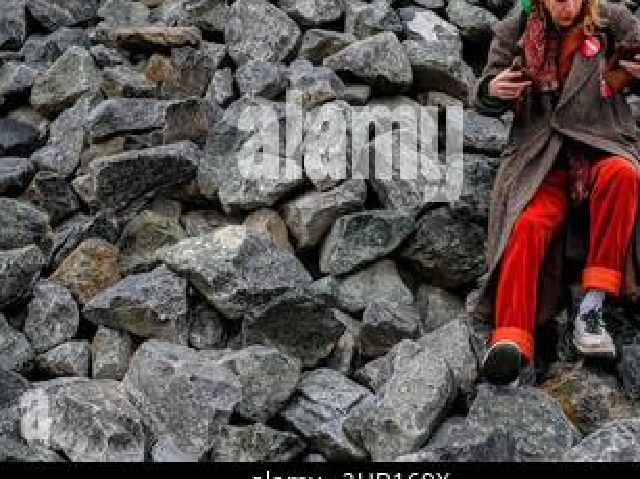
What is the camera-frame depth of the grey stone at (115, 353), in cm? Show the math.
Edges: (112, 329), (112, 379)
Physical size parallel to the image plane ≈ 28.8 cm
Apparent size = 379 - 329 = 50 px
Focal length ≈ 910 px
Depth = focal length * physical size / apparent size = 910 * 28.8 / 50 = 524.2 cm
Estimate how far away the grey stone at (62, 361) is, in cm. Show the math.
Edges: (35, 358), (90, 358)
Physical size parallel to the image plane ≈ 31.3 cm
Apparent size = 90 - 35 = 55 px
Depth = focal length * physical size / apparent size = 910 * 31.3 / 55 = 517.9 cm
